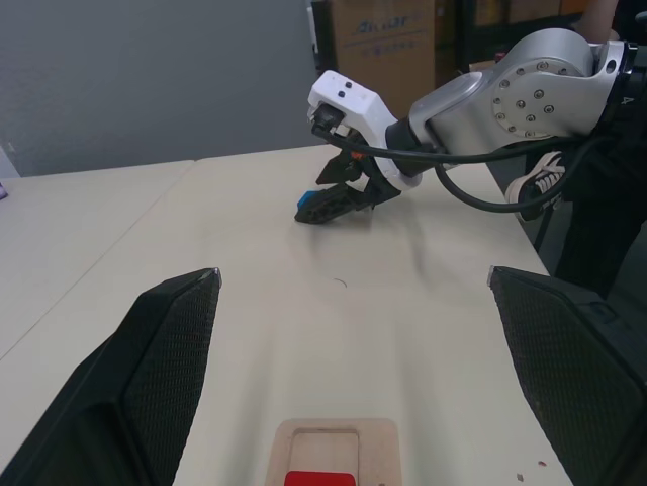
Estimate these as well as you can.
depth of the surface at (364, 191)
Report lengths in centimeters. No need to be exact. ~36 centimeters
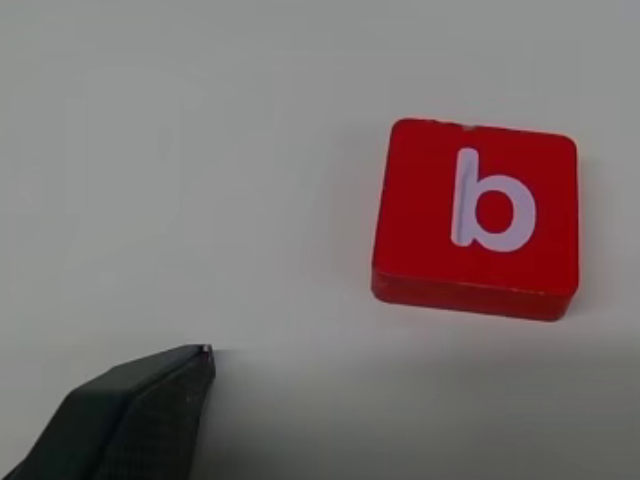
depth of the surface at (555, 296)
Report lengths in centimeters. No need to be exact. ~10 centimeters
